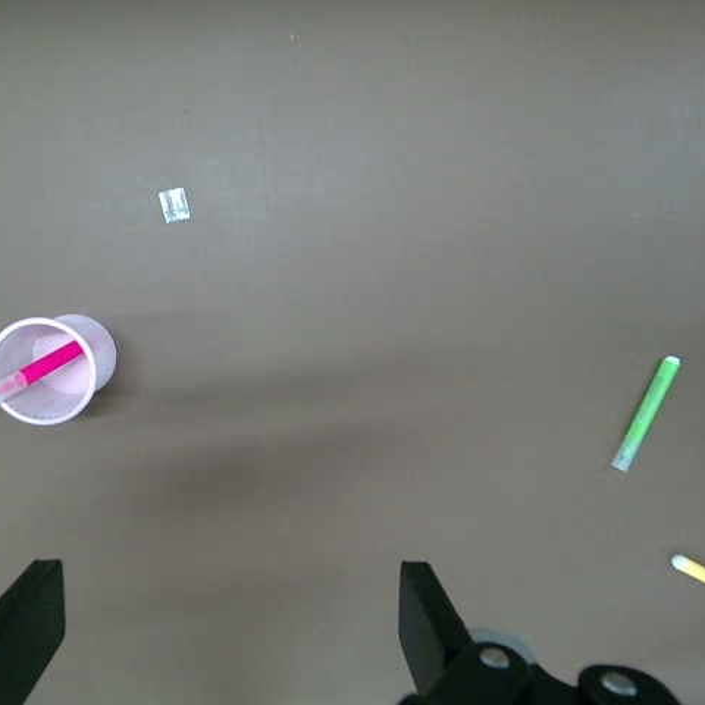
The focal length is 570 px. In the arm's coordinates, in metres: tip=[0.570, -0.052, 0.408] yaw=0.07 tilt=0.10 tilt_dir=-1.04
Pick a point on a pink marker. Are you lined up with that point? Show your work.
Pink marker: at (6, 388)
Going straight down, the gripper lands at: (241, 347)
Error right in the picture ≈ -0.191 m
Error up in the picture ≈ -0.012 m
Picture right, in the arm's axes = (cos(yaw), sin(yaw)) = (cos(0.07), sin(0.07)) = (0.998, 0.070)
Picture up, in the arm's axes = (-sin(yaw), cos(yaw)) = (-0.070, 0.998)
Move = error right × picture right + error up × picture up = -0.191 × (0.998, 0.070) + (-0.012) × (-0.070, 0.998) = (-0.190, -0.025) m
New position = tip + move = (0.570, -0.052) + (-0.190, -0.025) = (0.380, -0.077) m
Length of the move = √((-0.190)² + (-0.025)²) = 0.192 m
Lined up (within 0.02 m)? 0.192 ≥ 0.02, so no
